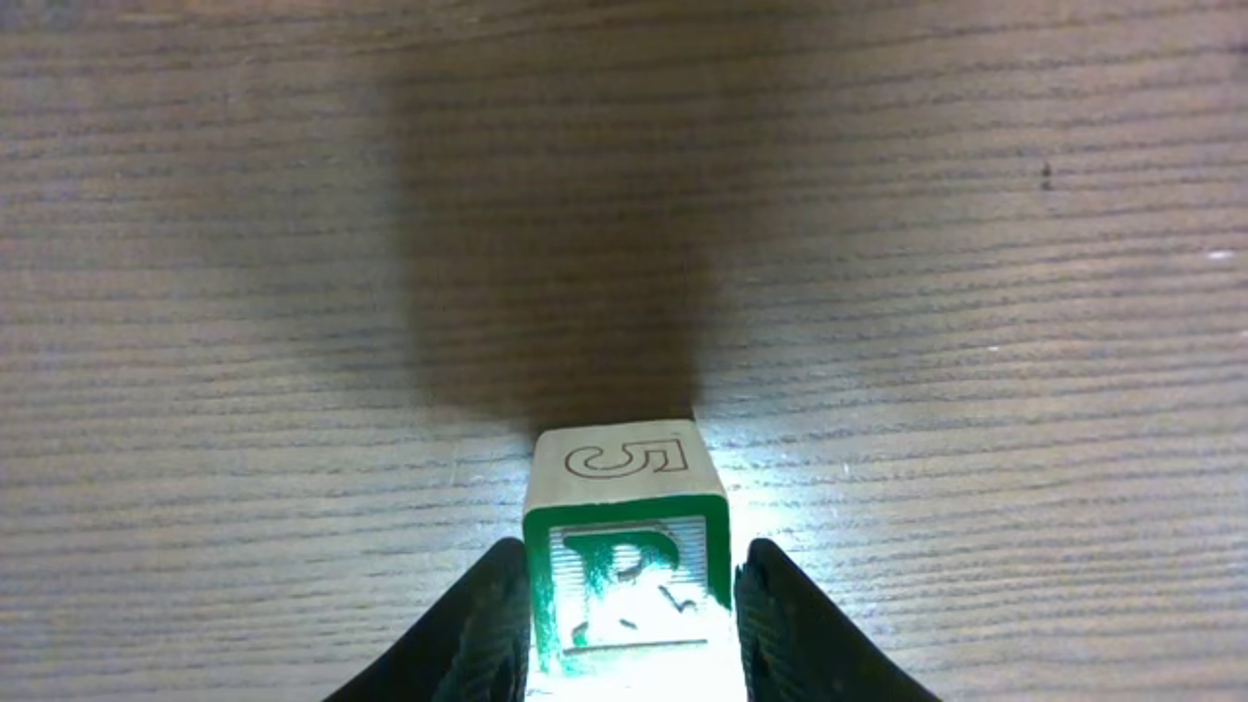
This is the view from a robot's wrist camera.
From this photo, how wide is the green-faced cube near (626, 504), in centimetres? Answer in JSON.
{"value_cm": 2.8}
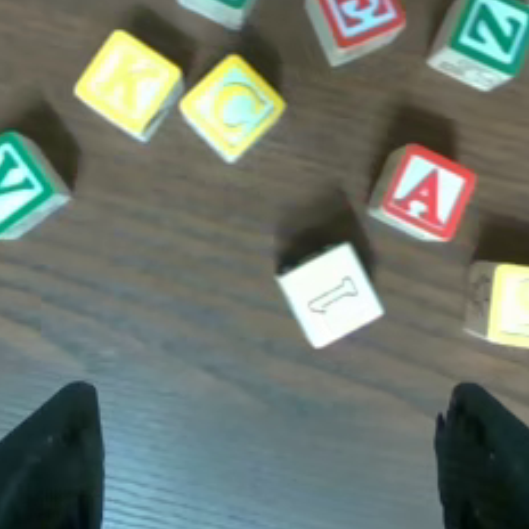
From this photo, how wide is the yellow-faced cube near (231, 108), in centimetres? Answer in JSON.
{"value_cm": 3.2}
